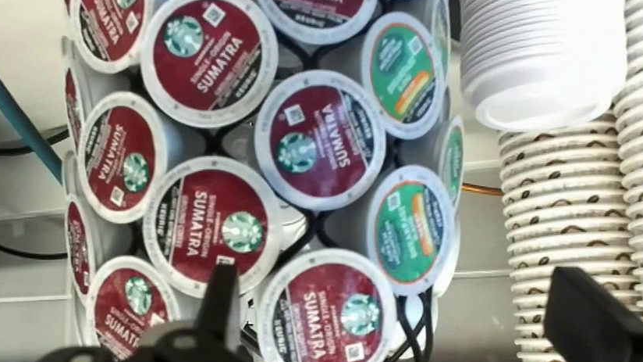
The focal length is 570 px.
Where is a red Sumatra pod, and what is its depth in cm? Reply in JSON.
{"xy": [329, 322], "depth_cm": 19.5}
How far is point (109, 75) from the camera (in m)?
0.23
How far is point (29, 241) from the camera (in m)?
0.71
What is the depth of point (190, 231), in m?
0.20
